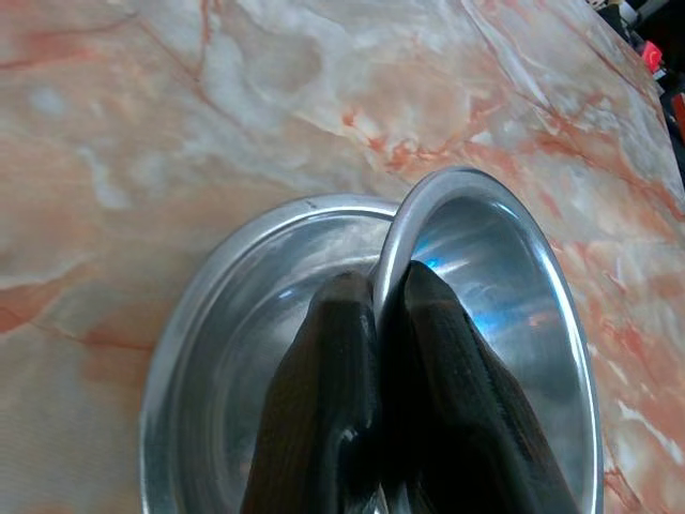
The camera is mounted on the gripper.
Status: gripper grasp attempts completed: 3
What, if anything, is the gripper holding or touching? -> The gripper is holding the rim of a metal bowl.
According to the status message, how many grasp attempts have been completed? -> 3 grasp attempts
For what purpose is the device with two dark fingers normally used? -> It is normally used to grasp and move objects.
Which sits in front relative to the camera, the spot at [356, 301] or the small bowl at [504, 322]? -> The spot at [356, 301] is in front.
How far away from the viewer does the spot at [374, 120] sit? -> Looks like 27.9 cm.
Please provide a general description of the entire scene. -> Two shiny, silver-coloured metal bowls are on or above a surface with a marbled pattern in orange, pink, cream and grey. The dark fingers of a gripper reach in from the bottom and close around the rim of one bowl, which is tilted. Some dark and red items are partly visible in the upper right corner.
